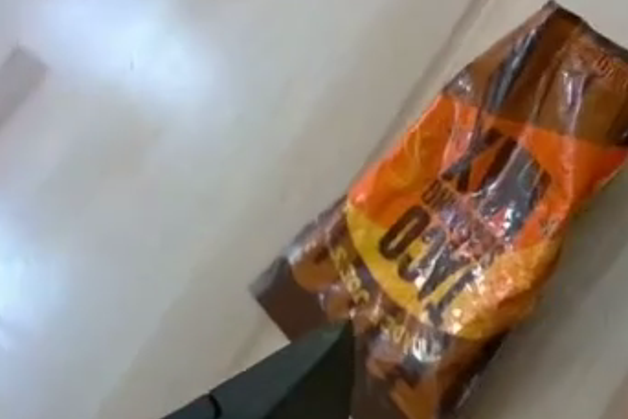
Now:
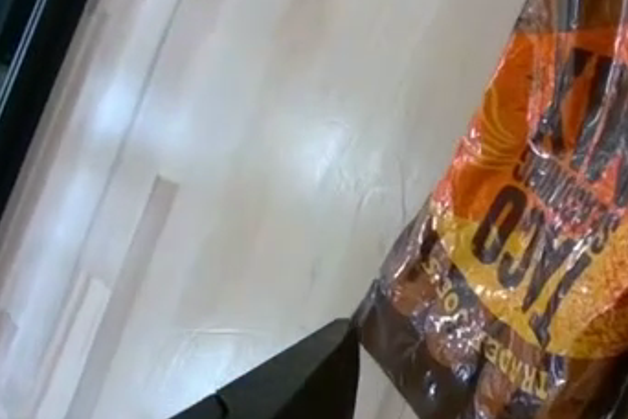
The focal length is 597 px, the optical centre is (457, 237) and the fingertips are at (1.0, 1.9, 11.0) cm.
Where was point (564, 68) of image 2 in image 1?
[480, 137]
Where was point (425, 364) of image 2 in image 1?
[319, 326]
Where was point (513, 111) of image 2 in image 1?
[431, 152]
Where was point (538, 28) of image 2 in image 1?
[463, 99]
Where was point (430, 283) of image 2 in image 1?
[335, 267]
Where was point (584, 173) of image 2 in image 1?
[481, 212]
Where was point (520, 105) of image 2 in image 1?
[437, 149]
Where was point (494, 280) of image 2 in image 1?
[394, 272]
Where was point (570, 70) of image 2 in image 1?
[483, 139]
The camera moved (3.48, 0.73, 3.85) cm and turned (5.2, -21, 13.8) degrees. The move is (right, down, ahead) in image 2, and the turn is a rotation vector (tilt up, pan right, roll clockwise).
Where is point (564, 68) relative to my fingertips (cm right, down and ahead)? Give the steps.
In image 1: (480, 137)
Lens distortion: small
Without the rotation = (480, 137) rotated by (-5.2, 21, -13.8) degrees = (688, 156)
Shift in x = 688 − 564 = 124 px
Pixels from centre = 688 − 457 = 231 px
Depth = (focal length × move right − pixels from centre × move ahead) ÷ shift = (597 × 3.48 − 231 × 3.85) ÷ 124 = (2077.56 − 889.35) ÷ 124 = 1188.21 ÷ 124 = 9.6 cm
Right of the camera = (x − centre x) × depth ÷ focal length = (564 − 457) × 9.6 ÷ 597 = 1.7 cm
Down from the camera = (y − centre y) × depth ÷ focal length = (68 − 237) × 9.6 ÷ 597 = -2.7 cm
From the fingertips = (right, down, depth) − fingertips = (1.7, -2.7, 9.6) − (1.0, 1.9, 11.0) = (0.7, -4.6, -1.4) cm
Between the fingers? no
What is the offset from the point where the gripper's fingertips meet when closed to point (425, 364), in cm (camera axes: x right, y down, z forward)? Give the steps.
In image 1: (319, 326)
Lens distortion: small
Without the rotation = (319, 326) rotated by (-5.2, 21, -13.8) degrees = (570, 385)
Shift in x = 570 − 425 = 145 px
Pixels from centre = 570 − 457 = 113 px
Depth = (focal length × move right − pixels from centre × move ahead) ÷ shift = (597 × 3.48 − 113 × 3.85) ÷ 145 = (2077.56 − 435.05) ÷ 145 = 1642.51 ÷ 145 = 11.3 cm
Right of the camera = (x − centre x) × depth ÷ focal length = (425 − 457) × 11.3 ÷ 597 = -0.6 cm
Down from the camera = (y − centre y) × depth ÷ focal length = (364 − 237) × 11.3 ÷ 597 = 2.4 cm
From the fingertips = (right, down, depth) − fingertips = (-0.6, 2.4, 11.3) − (1.0, 1.9, 11.0) = (-1.6, 0.5, 0.3) cm
Between the fingers? yes
